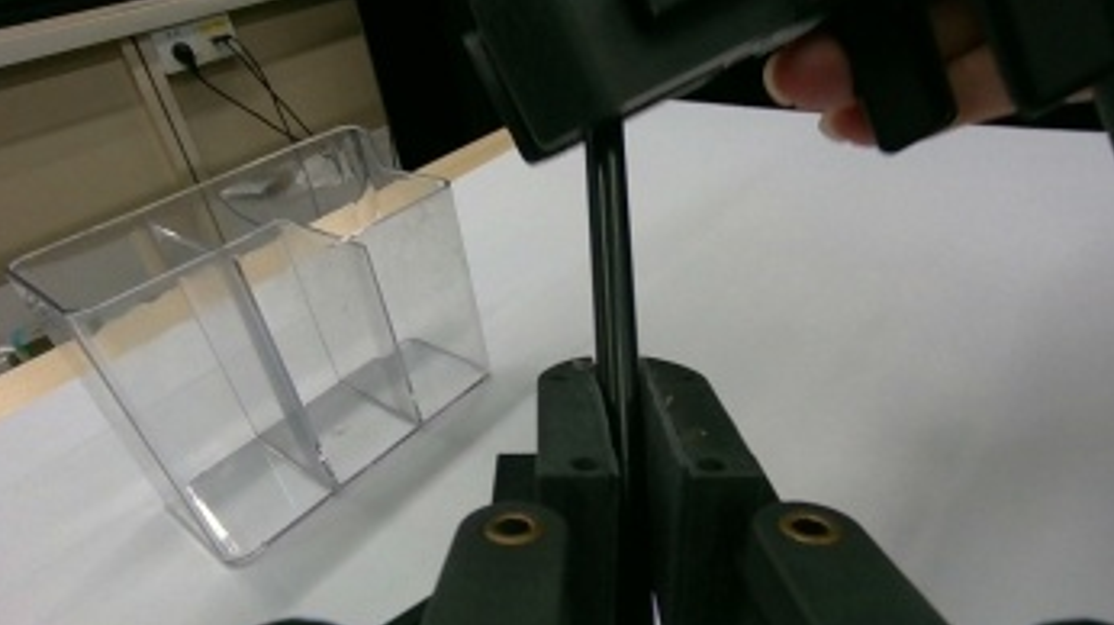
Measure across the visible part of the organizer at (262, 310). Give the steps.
Real size ~ 11.4 cm
Edge pixels: (199, 188), (384, 456)
Apparent size = sqrt((384 - 199)**2 + (456 - 188)**2) = 326 px
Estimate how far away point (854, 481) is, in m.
0.23
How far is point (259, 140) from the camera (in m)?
1.59
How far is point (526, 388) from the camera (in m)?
0.29
